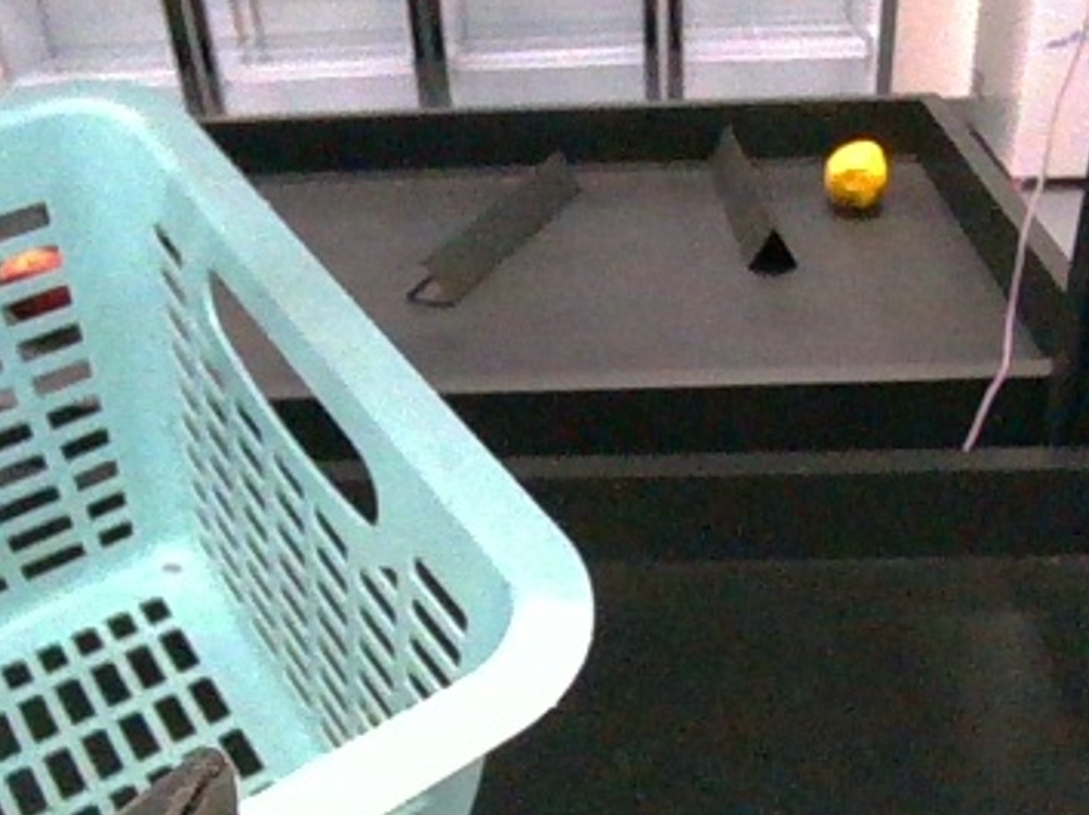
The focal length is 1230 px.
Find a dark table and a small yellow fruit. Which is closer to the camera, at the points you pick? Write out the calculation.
Dark table: pixel (945, 705), depth ≈ 69.6 cm
Small yellow fruit: pixel (853, 176), depth ≈ 130.5 cm
Compare the depths: 69.6 < 130.5
Answer: dark table
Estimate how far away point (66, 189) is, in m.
0.398
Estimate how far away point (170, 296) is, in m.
0.408
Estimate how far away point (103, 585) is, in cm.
49.0
